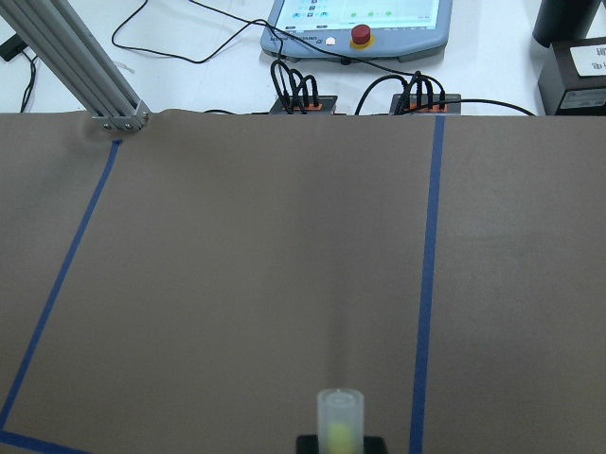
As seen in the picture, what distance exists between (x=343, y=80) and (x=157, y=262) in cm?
39.8

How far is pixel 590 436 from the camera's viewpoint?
0.33 metres

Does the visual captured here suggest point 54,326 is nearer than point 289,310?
No

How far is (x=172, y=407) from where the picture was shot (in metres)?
0.41

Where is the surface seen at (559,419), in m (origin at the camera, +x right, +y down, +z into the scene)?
(0.199, 0.152, 0.339)

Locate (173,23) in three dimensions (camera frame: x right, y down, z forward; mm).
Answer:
(-251, -393, 846)

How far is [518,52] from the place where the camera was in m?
0.64

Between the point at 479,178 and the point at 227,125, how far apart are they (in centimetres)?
30.3

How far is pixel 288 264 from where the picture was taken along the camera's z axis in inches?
17.57

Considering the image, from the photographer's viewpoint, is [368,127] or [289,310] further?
[368,127]

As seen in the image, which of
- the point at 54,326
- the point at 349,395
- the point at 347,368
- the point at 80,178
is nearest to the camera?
the point at 349,395

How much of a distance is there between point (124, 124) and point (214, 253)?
0.23m

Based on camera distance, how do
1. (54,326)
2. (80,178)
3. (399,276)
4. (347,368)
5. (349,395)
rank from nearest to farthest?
(349,395) → (347,368) → (399,276) → (54,326) → (80,178)

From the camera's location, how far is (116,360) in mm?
436

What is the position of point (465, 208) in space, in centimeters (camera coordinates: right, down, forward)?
(16.1, -1.7, 43.4)

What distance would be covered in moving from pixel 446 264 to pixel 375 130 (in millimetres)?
176

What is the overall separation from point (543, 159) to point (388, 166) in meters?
0.15

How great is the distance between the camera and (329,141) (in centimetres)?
50.5

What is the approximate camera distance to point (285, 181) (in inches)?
19.40

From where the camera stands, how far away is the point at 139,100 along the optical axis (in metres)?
0.56

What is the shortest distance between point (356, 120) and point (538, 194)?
209 mm

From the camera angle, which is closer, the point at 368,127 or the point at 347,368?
the point at 347,368

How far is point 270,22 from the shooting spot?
740mm
